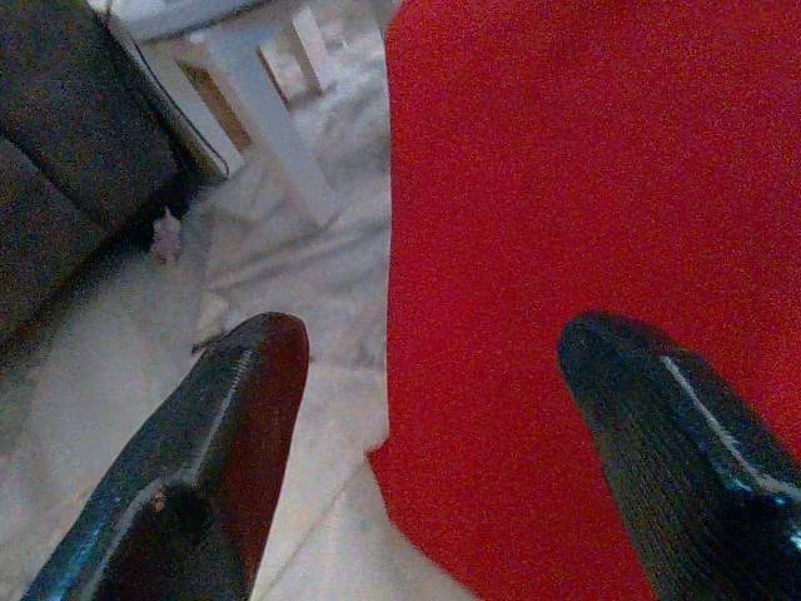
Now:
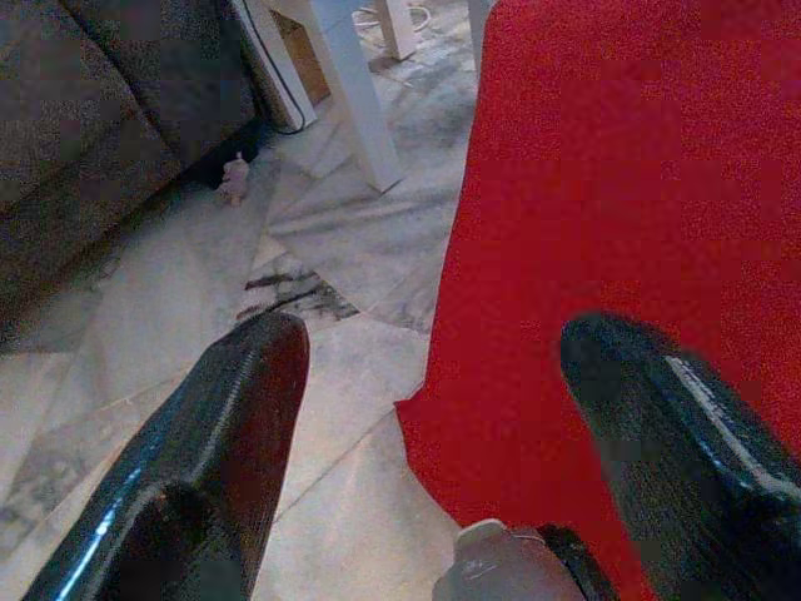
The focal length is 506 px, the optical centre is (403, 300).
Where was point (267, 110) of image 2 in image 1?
[189, 163]
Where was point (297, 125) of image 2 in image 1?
[223, 173]
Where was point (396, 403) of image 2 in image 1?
[367, 454]
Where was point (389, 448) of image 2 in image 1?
[368, 503]
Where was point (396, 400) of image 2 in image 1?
[366, 449]
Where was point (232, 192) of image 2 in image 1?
[165, 251]
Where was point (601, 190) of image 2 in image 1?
[536, 194]
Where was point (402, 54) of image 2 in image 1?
[323, 86]
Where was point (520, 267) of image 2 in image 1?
[465, 290]
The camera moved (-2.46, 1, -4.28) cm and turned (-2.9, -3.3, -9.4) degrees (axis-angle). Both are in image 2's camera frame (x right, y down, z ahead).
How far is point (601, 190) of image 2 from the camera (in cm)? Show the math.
Match in image 1: (536, 194)
Lens distortion: small
With the camera's turn undone = (536, 194) rotated by (2.9, 3.3, 9.4) degrees = (587, 191)
Disparity in x = 587 - 601 = -14 px
Pixels from centre = 587 - 403 = 184 px
Depth = (focal length * move right - pixels from centre * move ahead) / disparity = (506 * (-2.46) - 184 * (-4.28)) / (-14) = (-1244.76 - (-787.52)) / (-14) = -457.24 / (-14) = 32.7 cm
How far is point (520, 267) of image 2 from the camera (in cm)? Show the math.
Match in image 1: (465, 290)
Lens distortion: small
With the camera's turn undone = (465, 290) rotated by (2.9, 3.3, 9.4) degrees = (498, 277)
Disparity in x = 498 - 520 = -22 px
Pixels from centre = 498 - 403 = 95 px
Depth = (focal length * move right - pixels from centre * move ahead) / disparity = (506 * (-2.46) - 95 * (-4.28)) / (-22) = (-1244.76 - (-406.6)) / (-22) = -838.16 / (-22) = 38.1 cm
